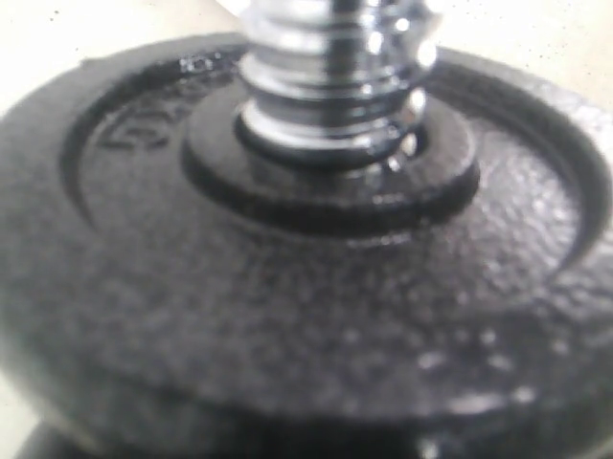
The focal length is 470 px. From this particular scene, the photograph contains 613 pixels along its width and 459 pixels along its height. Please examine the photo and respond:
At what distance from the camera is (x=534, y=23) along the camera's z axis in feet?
0.87

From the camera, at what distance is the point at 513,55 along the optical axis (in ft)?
0.86

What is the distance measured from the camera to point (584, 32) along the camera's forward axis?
0.857 ft

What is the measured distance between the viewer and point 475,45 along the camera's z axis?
0.27 m

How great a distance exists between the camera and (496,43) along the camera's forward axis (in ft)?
0.88

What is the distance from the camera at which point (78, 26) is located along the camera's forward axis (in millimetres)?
323

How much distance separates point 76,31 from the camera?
1.058ft

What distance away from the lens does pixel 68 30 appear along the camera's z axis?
324 millimetres

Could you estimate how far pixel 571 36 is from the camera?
0.26 meters
